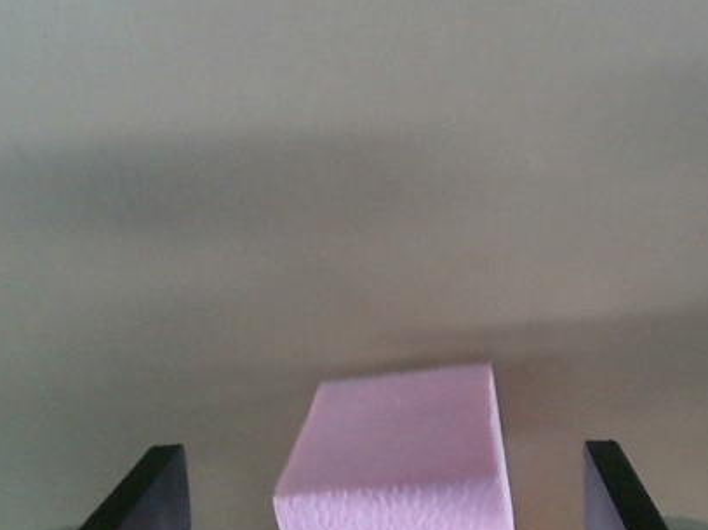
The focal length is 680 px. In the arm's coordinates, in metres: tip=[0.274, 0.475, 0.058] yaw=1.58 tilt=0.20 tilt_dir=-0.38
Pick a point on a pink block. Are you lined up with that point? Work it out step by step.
Pink block: at (390, 499)
Where the gripper would land: (411, 331)
Gap right in the image ≈ 0.001 m
Gap up in the image ≈ -0.014 m
Image right, in the arm's axes = (cos(yaw), sin(yaw)) = (cos(1.58), sin(1.58)) = (-0.009, 1.000)
Image up, in the arm's axes = (-sin(yaw), cos(yaw)) = (-1.000, -0.009)
Move = gap right × image right + gap up × image up = 0.001 × (-0.009, 1.000) + (-0.014) × (-1.000, -0.009) = (0.014, 0.001) m
New position = tip + move = (0.274, 0.475) + (0.014, 0.001) = (0.288, 0.476) m
Length of the move = √(0.014² + 0.001²) = 0.014 m
Lined up (within 0.02 m)? 0.014 < 0.02, so yes
